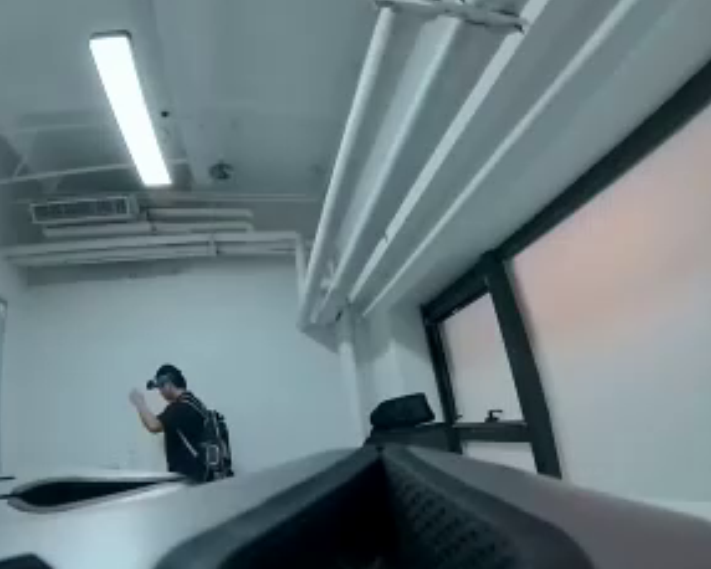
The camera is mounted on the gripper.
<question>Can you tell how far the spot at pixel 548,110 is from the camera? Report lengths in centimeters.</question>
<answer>103.9 cm</answer>
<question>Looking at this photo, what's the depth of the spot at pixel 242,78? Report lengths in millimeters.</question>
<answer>2371 mm</answer>
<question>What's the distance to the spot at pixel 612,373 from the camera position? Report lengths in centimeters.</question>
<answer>125.1 cm</answer>
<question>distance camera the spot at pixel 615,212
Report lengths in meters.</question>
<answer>1.186 m</answer>
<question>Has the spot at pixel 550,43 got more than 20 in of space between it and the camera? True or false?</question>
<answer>true</answer>
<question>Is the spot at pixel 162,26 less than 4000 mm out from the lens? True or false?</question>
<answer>true</answer>
